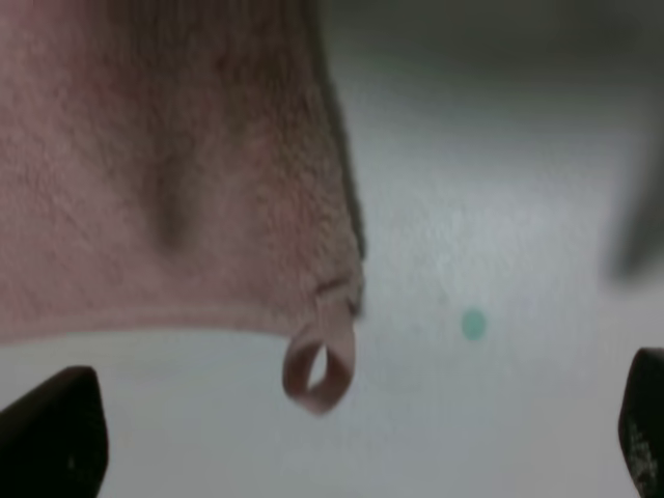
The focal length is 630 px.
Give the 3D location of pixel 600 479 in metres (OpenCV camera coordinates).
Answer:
(0.071, 0.062, 0.169)

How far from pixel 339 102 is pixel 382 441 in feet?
0.32

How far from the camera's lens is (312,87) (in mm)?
131

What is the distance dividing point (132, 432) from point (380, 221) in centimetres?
10.9

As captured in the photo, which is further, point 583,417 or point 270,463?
point 270,463

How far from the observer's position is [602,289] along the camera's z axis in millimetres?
142

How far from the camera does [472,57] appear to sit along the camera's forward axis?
0.12m

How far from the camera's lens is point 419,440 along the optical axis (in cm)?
17.4

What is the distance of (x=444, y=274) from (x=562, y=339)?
0.106 ft

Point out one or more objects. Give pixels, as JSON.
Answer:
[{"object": "towel", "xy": [157, 156]}]

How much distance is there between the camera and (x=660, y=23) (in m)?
0.11

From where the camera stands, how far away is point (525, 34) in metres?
0.12

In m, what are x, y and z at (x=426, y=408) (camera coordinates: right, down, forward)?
(0.026, 0.043, 0.168)

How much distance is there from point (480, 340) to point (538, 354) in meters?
0.01

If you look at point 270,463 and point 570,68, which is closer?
point 570,68

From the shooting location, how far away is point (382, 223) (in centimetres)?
14.4

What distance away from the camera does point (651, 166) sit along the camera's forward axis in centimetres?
12.6

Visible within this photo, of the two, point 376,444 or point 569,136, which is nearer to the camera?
point 569,136
